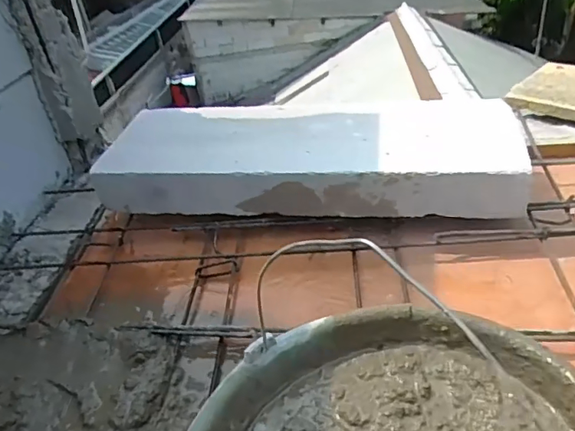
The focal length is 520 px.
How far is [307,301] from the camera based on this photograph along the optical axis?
2.131ft

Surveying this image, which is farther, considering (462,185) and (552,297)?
(462,185)

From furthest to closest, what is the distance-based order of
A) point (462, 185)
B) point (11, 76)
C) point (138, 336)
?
point (11, 76) → point (462, 185) → point (138, 336)

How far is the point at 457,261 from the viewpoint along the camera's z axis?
655 mm

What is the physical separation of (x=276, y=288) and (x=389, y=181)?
199mm

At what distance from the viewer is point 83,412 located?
0.49 meters

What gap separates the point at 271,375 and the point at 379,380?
77 millimetres

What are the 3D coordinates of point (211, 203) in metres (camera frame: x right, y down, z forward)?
(-0.110, -0.017, 0.748)

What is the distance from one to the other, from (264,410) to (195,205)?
44.5 cm

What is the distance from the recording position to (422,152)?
2.250 ft

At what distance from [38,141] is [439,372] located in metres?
0.82

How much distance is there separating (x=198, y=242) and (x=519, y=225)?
17.44 inches

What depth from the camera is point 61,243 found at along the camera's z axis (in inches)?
32.36

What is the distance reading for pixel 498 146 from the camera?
660mm

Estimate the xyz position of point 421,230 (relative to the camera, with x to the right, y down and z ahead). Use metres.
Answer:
(0.180, 0.020, 0.693)

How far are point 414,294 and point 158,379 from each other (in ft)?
0.99

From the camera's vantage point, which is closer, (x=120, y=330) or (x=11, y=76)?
(x=120, y=330)

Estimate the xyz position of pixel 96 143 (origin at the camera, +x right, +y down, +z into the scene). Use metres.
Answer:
(-0.383, -0.144, 1.037)

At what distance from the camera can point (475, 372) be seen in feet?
1.16

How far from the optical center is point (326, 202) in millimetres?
702

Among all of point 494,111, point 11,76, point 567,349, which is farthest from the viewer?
point 11,76

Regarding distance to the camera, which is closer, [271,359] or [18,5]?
[271,359]

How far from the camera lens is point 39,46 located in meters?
0.90
